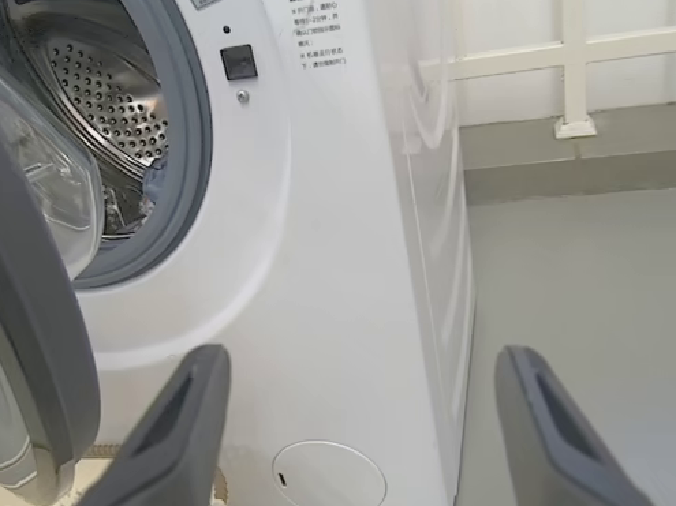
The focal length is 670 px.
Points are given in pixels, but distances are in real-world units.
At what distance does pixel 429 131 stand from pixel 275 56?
0.188m

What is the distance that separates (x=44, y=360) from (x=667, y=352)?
0.708m

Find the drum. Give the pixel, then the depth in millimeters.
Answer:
(83,81), 788 millimeters

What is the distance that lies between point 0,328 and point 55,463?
8.7 cm

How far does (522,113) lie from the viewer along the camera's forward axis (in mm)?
1255

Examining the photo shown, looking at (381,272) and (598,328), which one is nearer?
(381,272)

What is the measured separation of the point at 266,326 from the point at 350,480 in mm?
171

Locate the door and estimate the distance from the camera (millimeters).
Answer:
[12,285], 252 millimeters

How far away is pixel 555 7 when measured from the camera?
1.137 m

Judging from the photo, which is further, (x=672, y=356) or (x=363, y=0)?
(x=672, y=356)

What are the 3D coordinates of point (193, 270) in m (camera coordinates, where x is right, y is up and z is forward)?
(-0.114, -0.014, 0.526)

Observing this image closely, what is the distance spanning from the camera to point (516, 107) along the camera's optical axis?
49.22 inches

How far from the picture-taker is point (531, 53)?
45.37 inches

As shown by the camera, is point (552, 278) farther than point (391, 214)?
Yes

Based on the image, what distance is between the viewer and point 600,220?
1.093m

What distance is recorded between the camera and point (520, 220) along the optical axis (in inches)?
45.29

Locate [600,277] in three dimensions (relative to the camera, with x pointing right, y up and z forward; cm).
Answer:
(36.5, -3.4, 94.2)

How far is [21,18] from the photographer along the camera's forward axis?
75.8 centimetres

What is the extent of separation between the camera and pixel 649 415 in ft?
2.262
